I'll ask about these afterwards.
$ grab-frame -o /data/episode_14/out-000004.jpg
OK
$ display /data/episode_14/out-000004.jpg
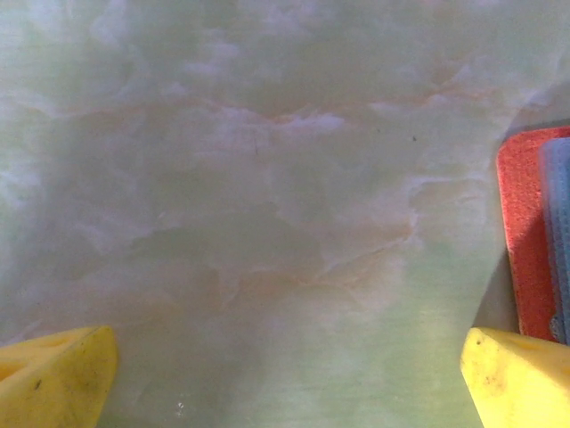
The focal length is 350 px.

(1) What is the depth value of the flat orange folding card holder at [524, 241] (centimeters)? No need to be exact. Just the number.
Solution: 9
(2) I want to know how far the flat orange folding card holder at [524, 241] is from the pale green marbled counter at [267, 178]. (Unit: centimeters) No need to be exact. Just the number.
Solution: 7
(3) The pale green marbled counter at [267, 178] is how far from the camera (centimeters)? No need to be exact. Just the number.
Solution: 10
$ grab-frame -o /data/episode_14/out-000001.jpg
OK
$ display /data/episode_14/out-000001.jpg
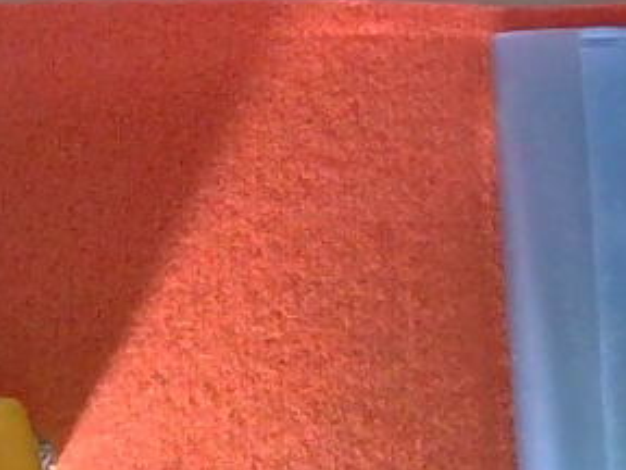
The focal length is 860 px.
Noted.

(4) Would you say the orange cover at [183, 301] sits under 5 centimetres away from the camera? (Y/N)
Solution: N
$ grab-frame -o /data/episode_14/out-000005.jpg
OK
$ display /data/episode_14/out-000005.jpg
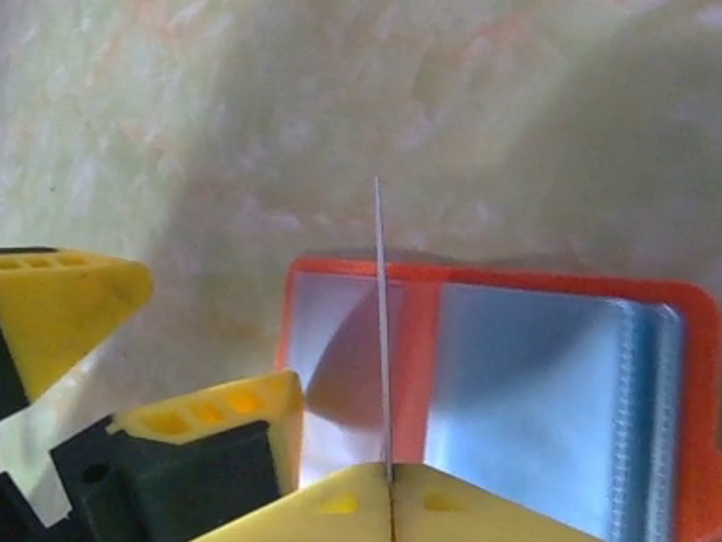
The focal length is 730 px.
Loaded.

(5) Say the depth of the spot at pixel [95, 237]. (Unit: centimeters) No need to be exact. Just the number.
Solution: 36
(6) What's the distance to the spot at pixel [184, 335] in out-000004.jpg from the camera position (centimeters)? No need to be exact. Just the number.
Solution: 10
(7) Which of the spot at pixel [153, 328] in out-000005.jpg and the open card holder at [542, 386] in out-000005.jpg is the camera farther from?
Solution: spot at pixel [153, 328] in out-000005.jpg
